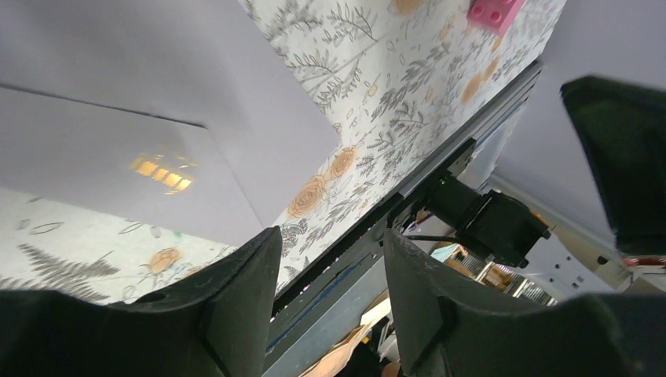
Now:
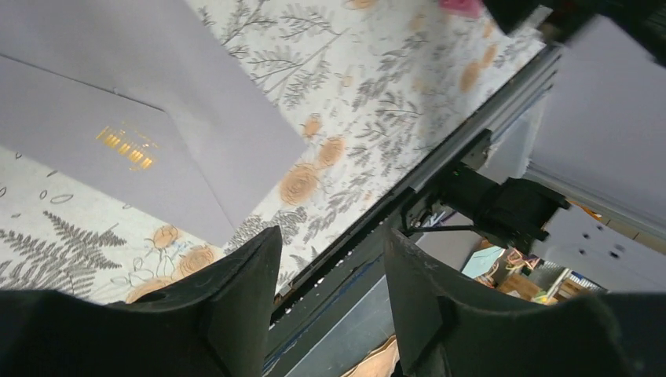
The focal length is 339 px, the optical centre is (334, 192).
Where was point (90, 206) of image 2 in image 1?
[82, 234]
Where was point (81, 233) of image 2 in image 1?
[66, 266]
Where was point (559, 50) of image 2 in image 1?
[540, 66]
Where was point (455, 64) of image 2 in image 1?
[464, 76]
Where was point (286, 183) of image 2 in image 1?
[296, 196]
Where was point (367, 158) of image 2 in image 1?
[372, 167]
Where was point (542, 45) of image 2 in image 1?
[530, 60]
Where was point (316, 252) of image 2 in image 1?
[308, 261]
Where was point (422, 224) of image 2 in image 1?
[404, 230]
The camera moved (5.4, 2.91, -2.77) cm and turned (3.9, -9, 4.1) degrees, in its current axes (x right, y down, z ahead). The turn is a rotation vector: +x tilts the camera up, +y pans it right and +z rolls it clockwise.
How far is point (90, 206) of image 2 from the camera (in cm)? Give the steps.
In image 1: (82, 234)
Lens distortion: small
Without the rotation = (82, 234) rotated by (-3.9, 9, -4.1) degrees = (158, 267)
Parallax in x = 158 - 90 = 68 px
Pixels from centre = 158 - 334 = -176 px
Depth = (focal length * move right - pixels from centre * move ahead) / parallax = (339 * 5.4 - (-176) * (-2.77)) / 68 = (1830.6 - 487.52) / 68 = 1343.08 / 68 = 19.8 cm
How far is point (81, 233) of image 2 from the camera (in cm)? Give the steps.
In image 1: (66, 266)
Lens distortion: small
Without the rotation = (66, 266) rotated by (-3.9, 9, -4.1) degrees = (146, 298)
Parallax in x = 146 - 81 = 65 px
Pixels from centre = 146 - 334 = -188 px
Depth = (focal length * move right - pixels from centre * move ahead) / parallax = (339 * 5.4 - (-188) * (-2.77)) / 65 = (1830.6 - 520.76) / 65 = 1309.84 / 65 = 20.2 cm
